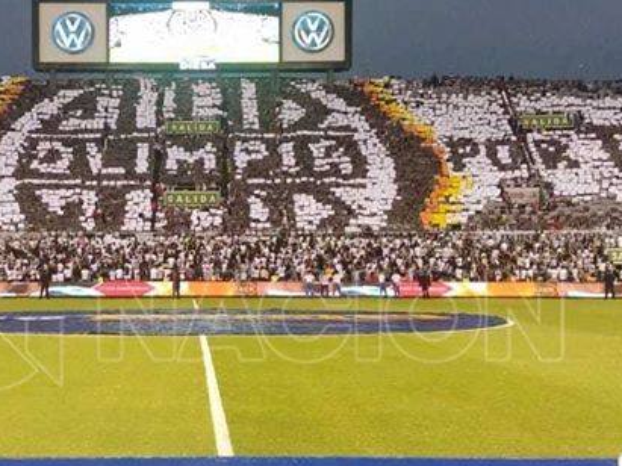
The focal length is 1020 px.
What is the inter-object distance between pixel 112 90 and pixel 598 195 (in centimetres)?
3431

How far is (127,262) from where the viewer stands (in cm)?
4874

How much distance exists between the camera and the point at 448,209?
196 ft

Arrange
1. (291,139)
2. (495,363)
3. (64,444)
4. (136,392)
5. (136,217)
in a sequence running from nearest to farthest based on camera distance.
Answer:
(64,444) → (136,392) → (495,363) → (136,217) → (291,139)

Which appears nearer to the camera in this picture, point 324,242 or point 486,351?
point 486,351

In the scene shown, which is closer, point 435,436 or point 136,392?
point 435,436

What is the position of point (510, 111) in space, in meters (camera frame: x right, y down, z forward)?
(13.76, -8.50, 72.96)

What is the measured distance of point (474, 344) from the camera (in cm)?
2503

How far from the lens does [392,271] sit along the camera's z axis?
48518 millimetres

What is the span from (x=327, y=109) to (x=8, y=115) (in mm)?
22410

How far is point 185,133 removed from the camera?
6781cm

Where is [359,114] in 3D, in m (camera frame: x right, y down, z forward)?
(3.30, -8.32, 71.97)

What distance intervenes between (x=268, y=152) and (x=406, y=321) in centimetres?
3502

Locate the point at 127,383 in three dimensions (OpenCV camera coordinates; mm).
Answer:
(-3149, 2592, 17282)

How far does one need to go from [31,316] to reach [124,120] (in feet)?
123

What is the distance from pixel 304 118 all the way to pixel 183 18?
1650 cm

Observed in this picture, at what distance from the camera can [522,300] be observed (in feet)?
148

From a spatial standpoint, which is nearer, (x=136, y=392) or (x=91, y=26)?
(x=136, y=392)

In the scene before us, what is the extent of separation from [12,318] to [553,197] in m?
37.9

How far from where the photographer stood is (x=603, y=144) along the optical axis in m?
68.1

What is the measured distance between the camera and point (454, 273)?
49.1 m

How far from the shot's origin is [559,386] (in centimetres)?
1792

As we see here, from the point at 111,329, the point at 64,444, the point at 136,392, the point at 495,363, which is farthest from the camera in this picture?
the point at 111,329
